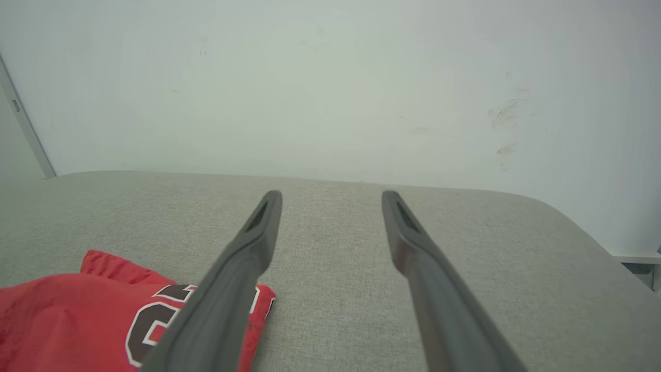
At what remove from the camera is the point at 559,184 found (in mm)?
621

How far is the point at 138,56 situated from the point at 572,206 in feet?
4.00

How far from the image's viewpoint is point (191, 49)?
2.072 feet

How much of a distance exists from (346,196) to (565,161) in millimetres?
575

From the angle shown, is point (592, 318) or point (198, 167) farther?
point (198, 167)

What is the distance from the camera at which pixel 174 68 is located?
2.162 ft

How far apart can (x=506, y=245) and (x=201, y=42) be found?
755 mm

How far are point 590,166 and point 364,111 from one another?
571 mm

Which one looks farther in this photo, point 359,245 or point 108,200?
point 108,200

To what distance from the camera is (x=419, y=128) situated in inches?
24.55

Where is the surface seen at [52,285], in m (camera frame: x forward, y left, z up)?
(0.200, 0.232, -0.088)

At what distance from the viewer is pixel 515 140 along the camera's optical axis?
1.960 feet

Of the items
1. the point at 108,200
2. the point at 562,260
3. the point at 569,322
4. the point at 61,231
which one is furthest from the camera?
the point at 108,200

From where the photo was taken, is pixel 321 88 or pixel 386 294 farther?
pixel 321 88

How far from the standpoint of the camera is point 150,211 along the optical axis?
0.40m

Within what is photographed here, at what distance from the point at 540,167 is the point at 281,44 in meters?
0.70

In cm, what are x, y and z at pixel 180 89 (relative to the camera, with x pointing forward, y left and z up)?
(68.0, 40.1, 25.0)

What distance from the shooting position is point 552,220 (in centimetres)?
38.0

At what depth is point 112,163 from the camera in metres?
0.83

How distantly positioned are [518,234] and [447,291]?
36.0 centimetres

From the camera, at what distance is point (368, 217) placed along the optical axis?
1.209 ft

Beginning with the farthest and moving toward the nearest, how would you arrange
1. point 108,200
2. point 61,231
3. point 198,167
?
1. point 198,167
2. point 108,200
3. point 61,231

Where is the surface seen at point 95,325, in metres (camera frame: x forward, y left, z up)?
(0.187, 0.181, -0.112)
